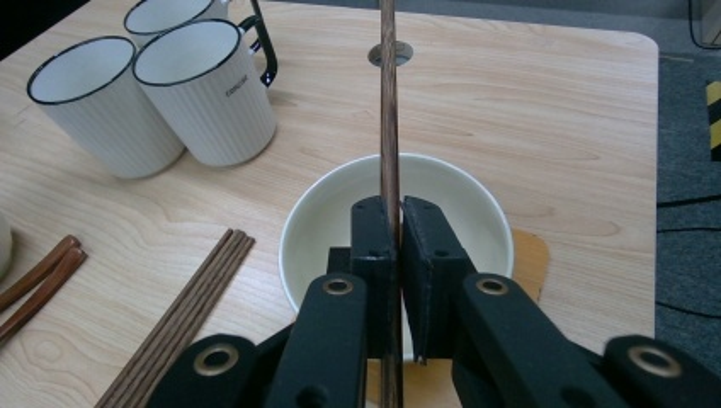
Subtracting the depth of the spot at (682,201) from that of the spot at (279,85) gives -19.9 inches.
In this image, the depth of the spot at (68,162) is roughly 14.9 inches.
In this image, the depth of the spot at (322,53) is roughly 16.7 inches.
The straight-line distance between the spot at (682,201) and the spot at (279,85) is 40.5 inches.
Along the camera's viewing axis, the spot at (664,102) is 42.9 inches out.
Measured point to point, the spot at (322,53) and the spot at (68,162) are 11.5 inches apart.
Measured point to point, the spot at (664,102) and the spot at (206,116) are 52.0 inches apart.
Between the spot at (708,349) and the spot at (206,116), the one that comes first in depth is the spot at (206,116).
